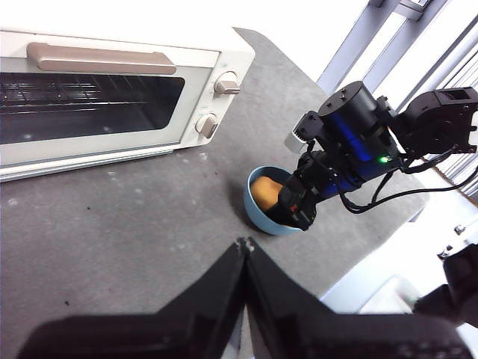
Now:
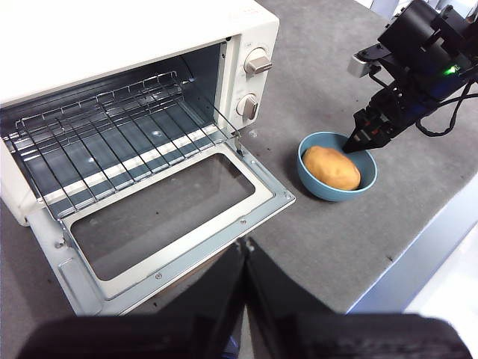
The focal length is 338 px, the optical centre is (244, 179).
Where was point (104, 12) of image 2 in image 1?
out of view
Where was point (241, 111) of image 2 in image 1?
[199, 128]
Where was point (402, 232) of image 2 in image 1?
[326, 275]
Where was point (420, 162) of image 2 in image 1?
[346, 217]
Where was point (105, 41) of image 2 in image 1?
[91, 12]
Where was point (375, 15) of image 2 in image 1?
[320, 90]
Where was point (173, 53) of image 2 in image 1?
[157, 45]
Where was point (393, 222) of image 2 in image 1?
[320, 264]
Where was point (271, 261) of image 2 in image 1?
on the gripper
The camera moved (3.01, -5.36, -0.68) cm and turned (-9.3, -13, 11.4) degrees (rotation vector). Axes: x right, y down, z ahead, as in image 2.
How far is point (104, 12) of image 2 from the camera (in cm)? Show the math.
Same point in image 1: out of view, so can't triangulate
Depth ≈ 37.4 cm
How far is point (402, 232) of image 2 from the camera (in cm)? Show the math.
Same point in image 1: (326, 275)
Lens distortion: small
Corrected for the turn = (326, 275) rotated by (9.3, 13, -11.4) degrees = (423, 197)
Disparity in y = 197 - 232 = -35 px
Pixels from centre = 197 - 179 = 18 px
Depth = (focal length * move down - pixels from centre * move ahead) / disparity = (338 * (-5.36) - 18 * (-0.68)) / (-35) = (-1811.68 - (-12.24)) / (-35) = -1799.44 / (-35) = 51.4 cm
